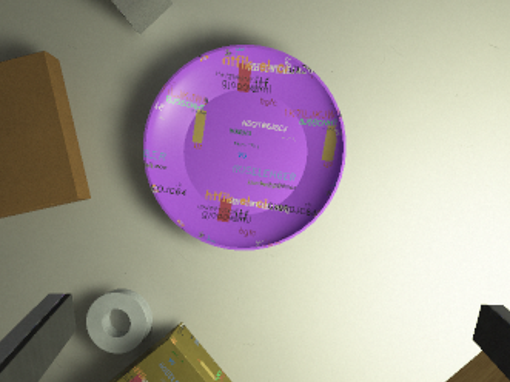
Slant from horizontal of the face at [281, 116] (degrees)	0
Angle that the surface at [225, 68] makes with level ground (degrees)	34
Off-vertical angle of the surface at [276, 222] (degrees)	58
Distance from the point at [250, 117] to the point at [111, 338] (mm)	283
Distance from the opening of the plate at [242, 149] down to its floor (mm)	25
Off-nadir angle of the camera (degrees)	3
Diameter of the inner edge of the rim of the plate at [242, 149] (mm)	201
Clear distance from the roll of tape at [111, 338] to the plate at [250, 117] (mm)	95
